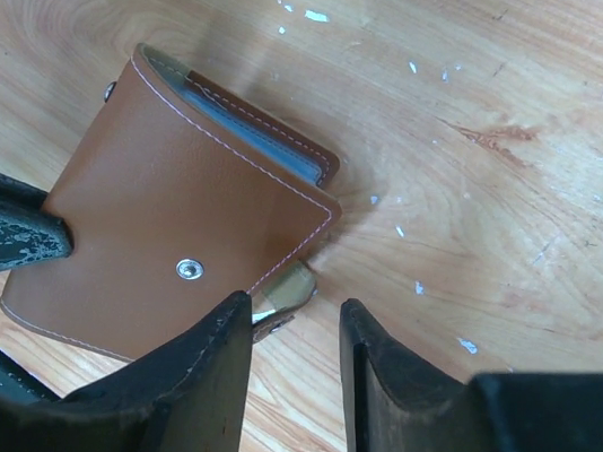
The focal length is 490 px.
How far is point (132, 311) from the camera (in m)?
0.169
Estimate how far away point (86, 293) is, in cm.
16.5
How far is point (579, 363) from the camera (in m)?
0.157
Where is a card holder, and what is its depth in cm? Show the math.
Position in the image: (193, 205)
Edges: (64, 171), (262, 290)
Apparent size = √((262 − 64)² + (290 − 171)²) = 231 px
Real size ≈ 7.2 cm
Depth = focal length × real size / apparent size = 490 × 7.2 / 231 = 15.3 cm
